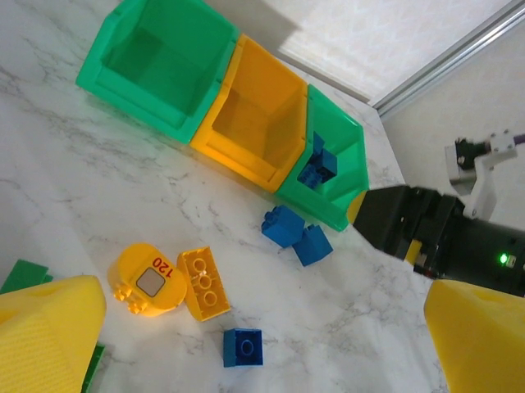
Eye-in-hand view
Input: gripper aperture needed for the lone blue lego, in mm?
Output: 37
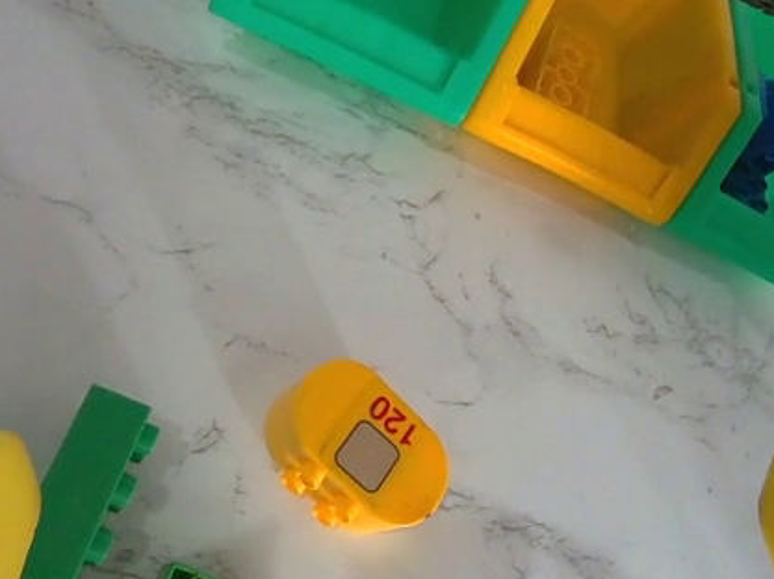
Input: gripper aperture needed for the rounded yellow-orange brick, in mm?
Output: 61
